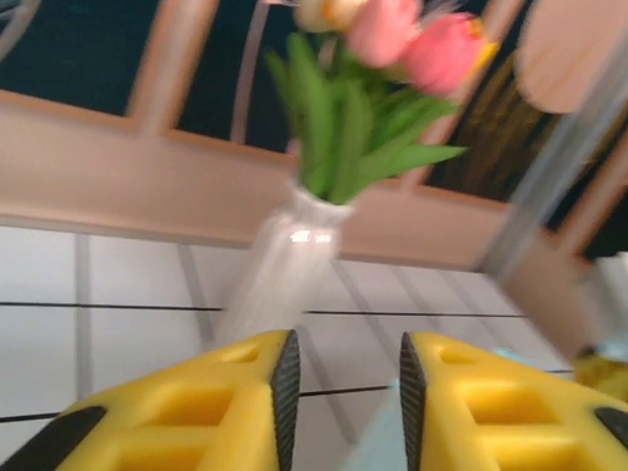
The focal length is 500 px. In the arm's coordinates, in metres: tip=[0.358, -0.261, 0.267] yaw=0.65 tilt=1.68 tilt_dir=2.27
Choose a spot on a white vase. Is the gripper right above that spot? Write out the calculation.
White vase: at (297, 246)
Spot straight below the gripper: below the image
Error right in the image ≈ 0.011 m
Error up in the image ≈ 0.232 m
Image right, in the arm's axes = (cos(yaw), sin(yaw)) = (cos(0.65), sin(0.65)) = (0.796, 0.605)
Image up, in the arm's axes = (-sin(yaw), cos(yaw)) = (-0.605, 0.796)
Move = error right · image right + error up · image up = 0.011 · (0.796, 0.605) + 0.232 · (-0.605, 0.796) = (-0.132, 0.191) m
Target = tip + move = (0.358, -0.261) + (-0.132, 0.191) = (0.226, -0.070) m
Length of the move = √((-0.132)² + 0.191²) = 0.232 m
Lined up (within 0.02 m)? 0.232 ≥ 0.02, so no
